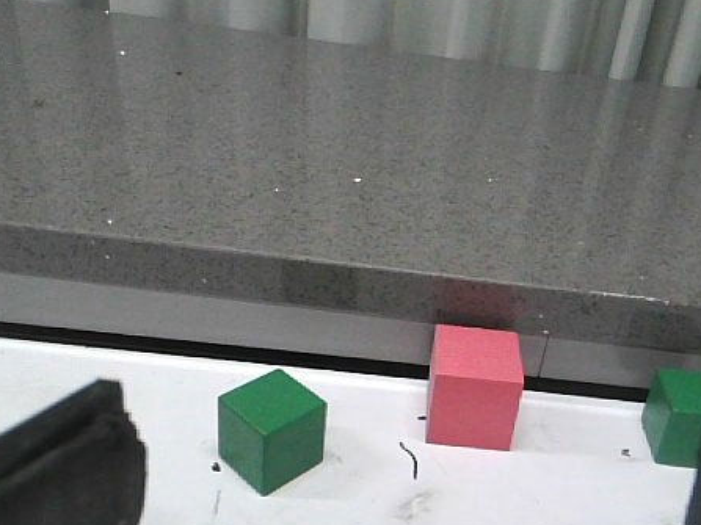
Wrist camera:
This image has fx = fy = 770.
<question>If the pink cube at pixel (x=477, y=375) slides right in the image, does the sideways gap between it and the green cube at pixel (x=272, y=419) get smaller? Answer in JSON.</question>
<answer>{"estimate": "no"}</answer>
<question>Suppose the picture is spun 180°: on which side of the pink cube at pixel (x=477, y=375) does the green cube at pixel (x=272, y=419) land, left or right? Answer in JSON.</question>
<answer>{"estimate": "right"}</answer>
